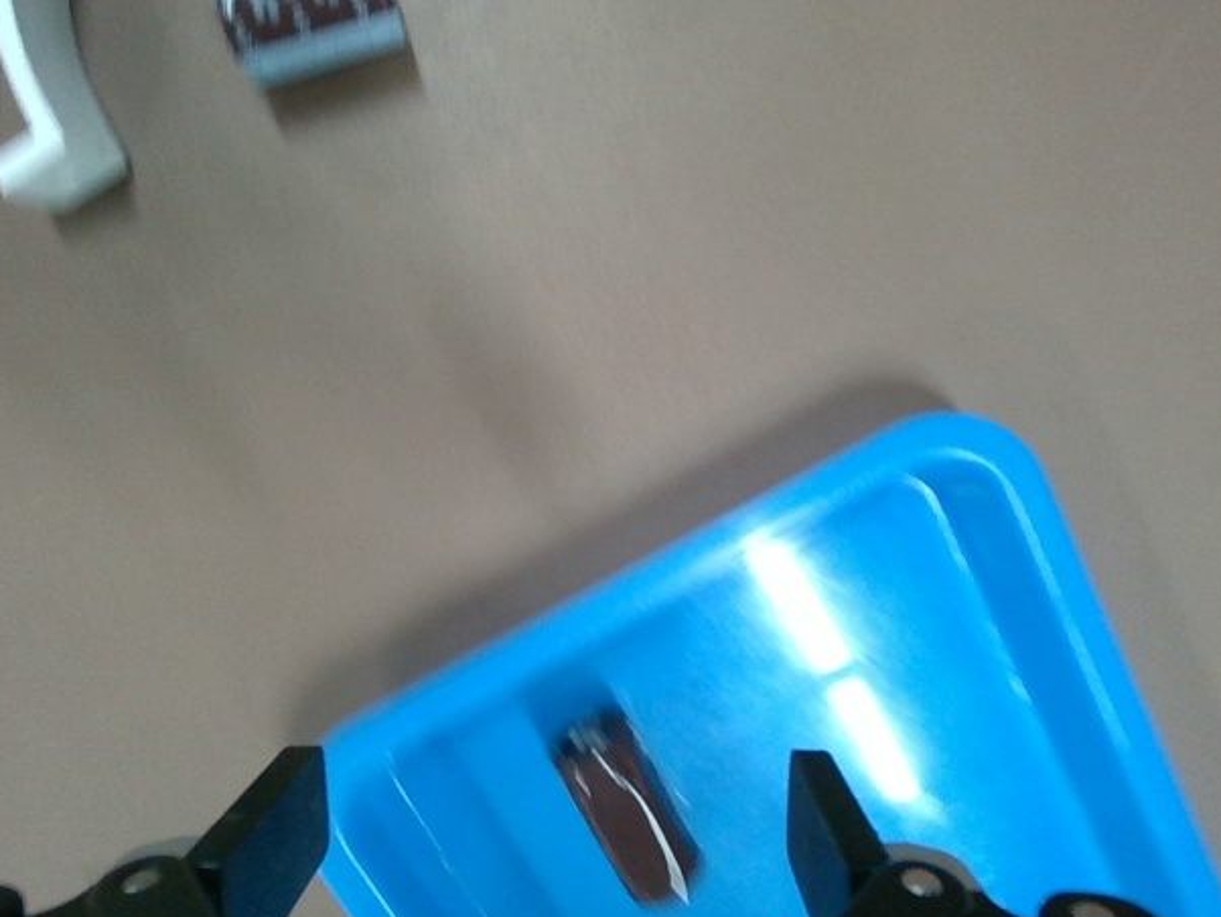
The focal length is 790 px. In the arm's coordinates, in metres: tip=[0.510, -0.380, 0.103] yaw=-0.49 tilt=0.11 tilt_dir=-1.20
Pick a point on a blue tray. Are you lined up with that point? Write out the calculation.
Blue tray: at (891, 613)
Spot straight below the gripper: (551, 656)
Error right in the picture ≈ 0.121 m
Error up in the picture ≈ 0.000 m
Picture right, in the arm's axes = (cos(yaw), sin(yaw)) = (cos(-0.49), sin(-0.49)) = (0.882, -0.471)
Picture up, in the arm's axes = (-sin(yaw), cos(yaw)) = (0.471, 0.882)
Move = error right * picture right + error up * picture up = 0.121 * (0.882, -0.471) + 0.000 * (0.471, 0.882) = (0.107, -0.057) m
Target = tip + move = (0.510, -0.380) + (0.107, -0.057) = (0.617, -0.437) m
Distance to move = sqrt(0.107^2 + (-0.057)^2) = 0.121 m
Lined up (within 0.02 m)? 0.121 >= 0.02, so no
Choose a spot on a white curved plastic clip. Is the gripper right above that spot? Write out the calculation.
White curved plastic clip: at (65, 161)
Spot straight below the gripper: (551, 656)
Error right in the picture ≈ -0.132 m
Error up in the picture ≈ 0.148 m
Picture right, in the arm's axes = (cos(yaw), sin(yaw)) = (cos(-0.49), sin(-0.49)) = (0.882, -0.471)
Picture up, in the arm's axes = (-sin(yaw), cos(yaw)) = (0.471, 0.882)
Move = error right * picture right + error up * picture up = -0.132 * (0.882, -0.471) + 0.148 * (0.471, 0.882) = (-0.047, 0.193) m
Target = tip + move = (0.510, -0.380) + (-0.047, 0.193) = (0.463, -0.187) m
Distance to move = sqrt((-0.047)^2 + 0.193^2) = 0.199 m
Lined up (within 0.02 m)? 0.199 >= 0.02, so no
